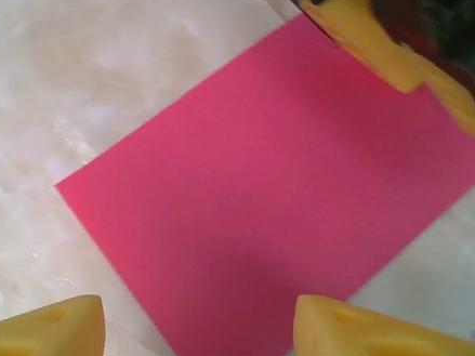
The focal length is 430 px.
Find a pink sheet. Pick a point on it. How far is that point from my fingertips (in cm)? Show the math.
Where the fingertips would meet: at (201, 315), depth ≈ 9.3 cm
Pink sheet: at (278, 185), depth ≈ 16.1 cm
Ahead = object depth - fingertip depth = 16.1 - 9.3 = 6.8 cm
Right of the fingertips ≈ 3.0 cm
Down from the fingertips ≈ -2.4 cm
Straight-line distance = √(ahead² + right² + down²) = √(6.8² + 3.0² + (-2.4)²) = 7.8 cm
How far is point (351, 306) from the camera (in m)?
0.082
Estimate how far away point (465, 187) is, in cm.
15.9
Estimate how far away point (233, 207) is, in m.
0.160
